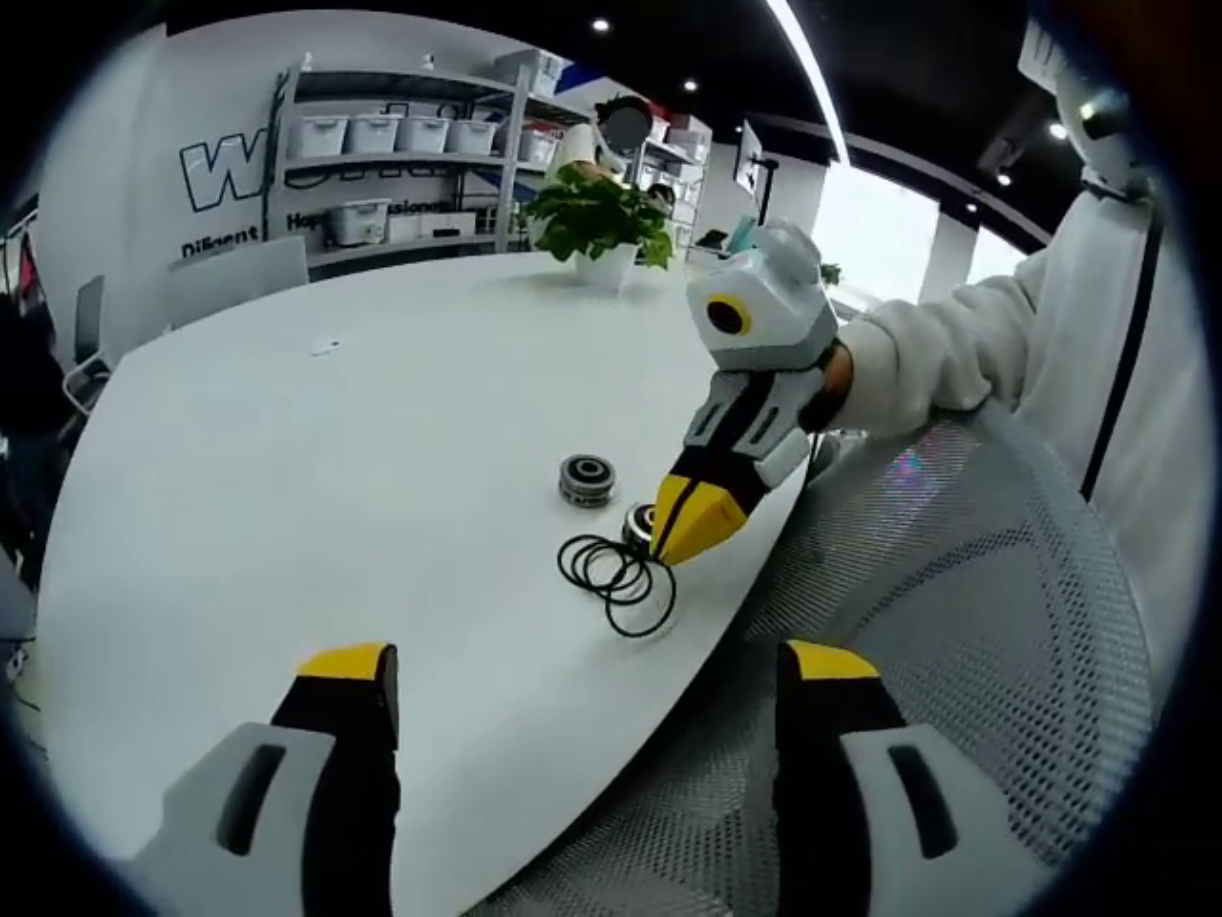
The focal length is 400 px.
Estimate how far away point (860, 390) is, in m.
0.22
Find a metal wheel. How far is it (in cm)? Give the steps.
Location: (587, 480)
Edge pixels: (558, 481), (615, 481)
Span in the image = 615 - 558 = 57 px
Actual span: about 4.1 cm
Distance from the camera = focal length * actual span / span in the image = 400 * 4.1 / 57 = 28.8 cm
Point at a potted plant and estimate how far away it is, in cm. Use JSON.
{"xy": [602, 218], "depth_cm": 78.9}
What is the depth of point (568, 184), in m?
0.81
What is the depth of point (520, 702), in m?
0.17
